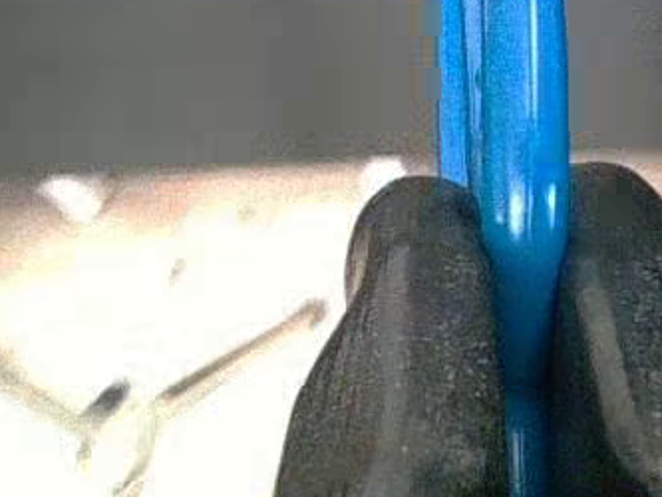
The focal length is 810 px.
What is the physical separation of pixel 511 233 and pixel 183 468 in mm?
858

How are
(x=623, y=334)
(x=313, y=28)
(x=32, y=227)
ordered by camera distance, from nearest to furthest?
(x=623, y=334) < (x=313, y=28) < (x=32, y=227)

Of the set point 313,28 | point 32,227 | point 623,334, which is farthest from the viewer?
point 32,227

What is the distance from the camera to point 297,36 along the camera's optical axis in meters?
0.56

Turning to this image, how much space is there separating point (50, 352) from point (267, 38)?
1.833 feet

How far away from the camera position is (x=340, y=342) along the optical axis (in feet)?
0.22

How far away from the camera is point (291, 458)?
0.06m

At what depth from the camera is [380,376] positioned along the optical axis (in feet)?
0.20

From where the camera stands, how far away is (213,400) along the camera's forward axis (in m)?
0.91

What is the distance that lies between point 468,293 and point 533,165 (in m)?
0.02

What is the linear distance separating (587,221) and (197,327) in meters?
0.89

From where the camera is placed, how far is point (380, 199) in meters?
0.08

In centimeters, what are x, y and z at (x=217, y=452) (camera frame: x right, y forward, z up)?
(-11.2, 88.4, -20.8)

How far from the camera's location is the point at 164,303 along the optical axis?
3.189ft

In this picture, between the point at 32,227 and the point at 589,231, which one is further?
the point at 32,227

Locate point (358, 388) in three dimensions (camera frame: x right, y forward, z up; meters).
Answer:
(0.002, 0.063, -0.010)

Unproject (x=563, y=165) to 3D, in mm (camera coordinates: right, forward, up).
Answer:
(23, 77, 8)

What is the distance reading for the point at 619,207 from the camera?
0.249 feet

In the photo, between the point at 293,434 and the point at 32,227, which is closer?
the point at 293,434

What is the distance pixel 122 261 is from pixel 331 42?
0.54m

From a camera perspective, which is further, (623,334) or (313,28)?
(313,28)

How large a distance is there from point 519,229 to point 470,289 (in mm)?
11

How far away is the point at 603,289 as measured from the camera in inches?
2.65
